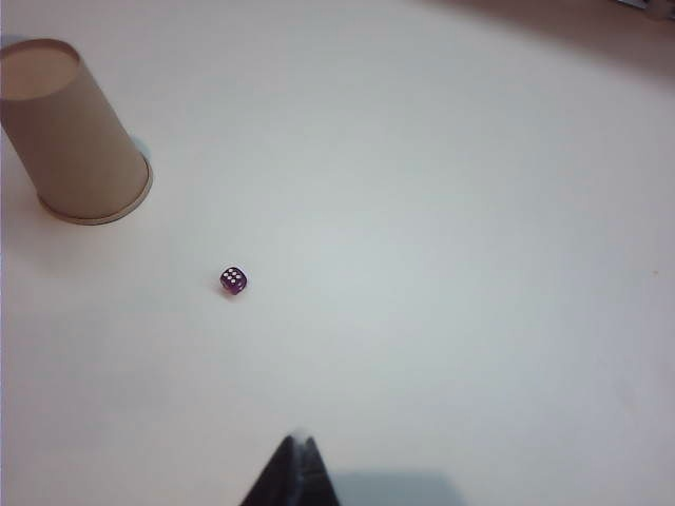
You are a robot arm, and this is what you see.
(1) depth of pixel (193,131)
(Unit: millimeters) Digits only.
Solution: 370
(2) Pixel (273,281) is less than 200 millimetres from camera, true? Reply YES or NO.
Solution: NO
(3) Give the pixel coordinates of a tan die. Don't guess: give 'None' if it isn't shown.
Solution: None
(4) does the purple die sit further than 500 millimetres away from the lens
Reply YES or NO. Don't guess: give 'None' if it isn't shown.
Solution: NO
